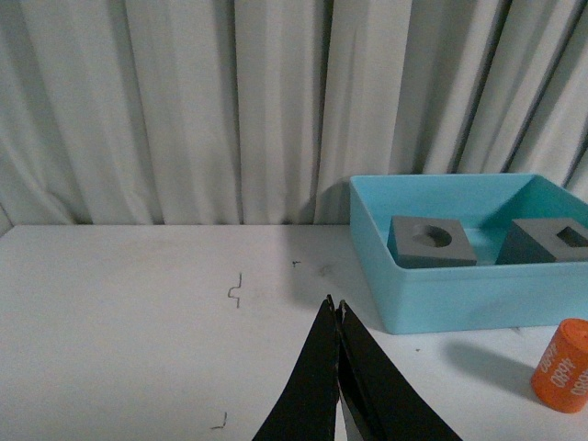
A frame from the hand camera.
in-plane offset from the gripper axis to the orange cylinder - Right 9.2 inches and down 8.4 inches.
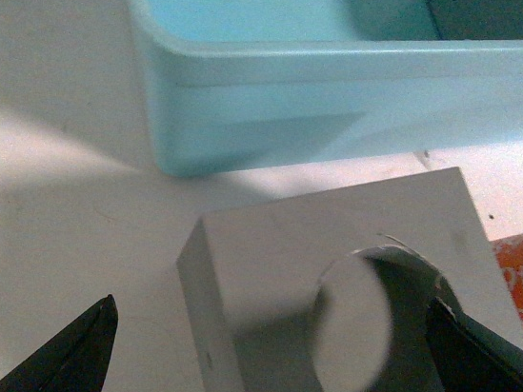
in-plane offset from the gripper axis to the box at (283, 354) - Right 0.2 inches and down 0.2 inches.
